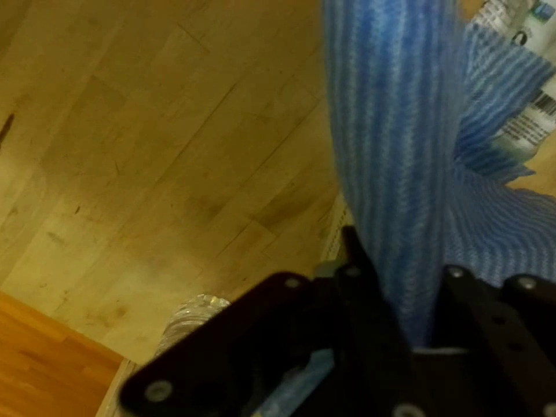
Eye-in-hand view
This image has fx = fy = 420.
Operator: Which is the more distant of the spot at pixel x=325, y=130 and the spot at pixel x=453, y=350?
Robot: the spot at pixel x=325, y=130
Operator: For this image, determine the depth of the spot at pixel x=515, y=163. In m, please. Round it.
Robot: roughly 0.24 meters
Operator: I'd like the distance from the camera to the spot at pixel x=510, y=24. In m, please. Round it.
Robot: roughly 0.20 meters
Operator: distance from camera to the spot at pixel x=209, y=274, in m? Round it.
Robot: roughly 0.35 meters
